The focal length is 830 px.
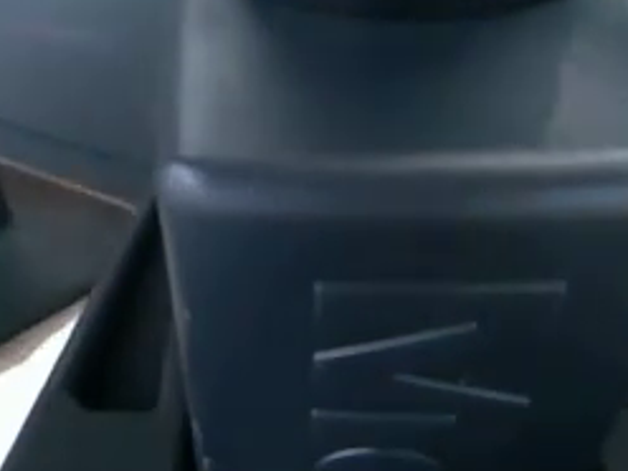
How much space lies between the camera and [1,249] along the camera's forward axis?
489mm

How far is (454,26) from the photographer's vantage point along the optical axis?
60 mm

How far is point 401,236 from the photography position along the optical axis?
55mm

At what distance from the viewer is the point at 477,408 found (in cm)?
6.7

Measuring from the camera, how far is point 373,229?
54 mm

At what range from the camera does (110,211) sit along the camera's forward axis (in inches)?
20.79

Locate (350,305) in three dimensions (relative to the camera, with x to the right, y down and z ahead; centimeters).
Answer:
(0.3, 0.5, 5.9)

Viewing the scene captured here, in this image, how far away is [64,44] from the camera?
1.000ft

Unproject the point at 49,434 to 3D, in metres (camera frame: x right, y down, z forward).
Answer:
(-0.025, 0.018, 0.077)

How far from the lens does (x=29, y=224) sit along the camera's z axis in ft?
1.69

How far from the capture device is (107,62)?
0.960 ft

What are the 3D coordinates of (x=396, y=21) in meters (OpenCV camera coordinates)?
(0.006, -0.016, 0.061)
